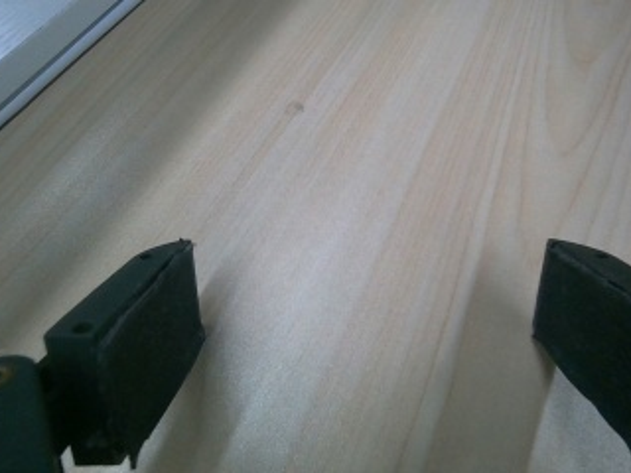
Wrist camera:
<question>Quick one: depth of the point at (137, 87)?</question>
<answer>around 16.6 centimetres</answer>
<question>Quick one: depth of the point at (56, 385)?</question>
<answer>around 6.2 centimetres</answer>
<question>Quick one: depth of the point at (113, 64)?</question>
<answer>around 17.1 centimetres</answer>
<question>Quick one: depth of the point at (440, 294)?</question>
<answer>around 12.6 centimetres</answer>
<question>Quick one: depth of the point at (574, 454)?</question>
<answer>around 8.8 centimetres</answer>
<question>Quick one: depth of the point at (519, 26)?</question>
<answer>around 18.4 centimetres</answer>
